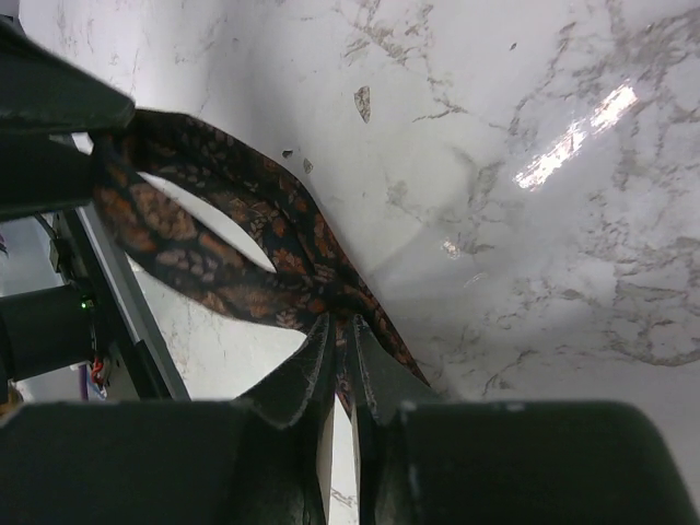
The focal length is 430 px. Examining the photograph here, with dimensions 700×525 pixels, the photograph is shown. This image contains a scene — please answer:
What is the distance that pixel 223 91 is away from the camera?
186 mm

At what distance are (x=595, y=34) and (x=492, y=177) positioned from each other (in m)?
0.037

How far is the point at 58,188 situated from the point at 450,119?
0.129 meters

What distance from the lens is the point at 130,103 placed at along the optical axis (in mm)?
129

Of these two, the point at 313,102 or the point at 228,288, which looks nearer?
the point at 228,288

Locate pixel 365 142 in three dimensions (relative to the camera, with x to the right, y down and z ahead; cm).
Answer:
(0.6, -3.9, 13.9)

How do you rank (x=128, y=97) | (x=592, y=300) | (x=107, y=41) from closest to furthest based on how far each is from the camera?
(x=592, y=300) → (x=128, y=97) → (x=107, y=41)

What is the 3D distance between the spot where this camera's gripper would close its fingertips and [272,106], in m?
0.088

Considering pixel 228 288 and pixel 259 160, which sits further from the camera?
pixel 259 160

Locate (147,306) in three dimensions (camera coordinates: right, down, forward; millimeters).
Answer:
(-140, 30, 296)

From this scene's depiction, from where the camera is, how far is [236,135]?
18.5cm

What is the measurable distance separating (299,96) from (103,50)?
0.187 meters

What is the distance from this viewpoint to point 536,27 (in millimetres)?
99

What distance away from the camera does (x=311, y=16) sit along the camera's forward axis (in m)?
0.145

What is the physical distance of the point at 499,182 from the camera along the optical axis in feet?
0.366

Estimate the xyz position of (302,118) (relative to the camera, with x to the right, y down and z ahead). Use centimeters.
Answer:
(-1.7, -5.3, 15.6)

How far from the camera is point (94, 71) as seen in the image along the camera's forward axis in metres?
0.279

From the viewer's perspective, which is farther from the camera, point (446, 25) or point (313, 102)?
point (313, 102)

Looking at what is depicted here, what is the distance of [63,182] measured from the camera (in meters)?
0.144

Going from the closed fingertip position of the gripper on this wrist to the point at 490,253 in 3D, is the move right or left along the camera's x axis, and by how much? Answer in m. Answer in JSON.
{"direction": "right", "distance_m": 0.041}

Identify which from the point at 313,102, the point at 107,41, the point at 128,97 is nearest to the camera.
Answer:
the point at 128,97

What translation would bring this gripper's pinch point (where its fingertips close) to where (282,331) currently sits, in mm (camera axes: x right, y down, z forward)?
(-27, 9, 40)

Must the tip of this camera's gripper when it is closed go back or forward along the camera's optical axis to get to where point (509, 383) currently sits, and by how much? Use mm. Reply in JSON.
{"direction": "back", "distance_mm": 29}

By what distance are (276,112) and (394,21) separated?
60 mm

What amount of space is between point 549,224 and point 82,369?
0.437 metres

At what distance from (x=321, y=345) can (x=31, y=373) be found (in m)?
0.297

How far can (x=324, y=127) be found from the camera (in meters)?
0.150
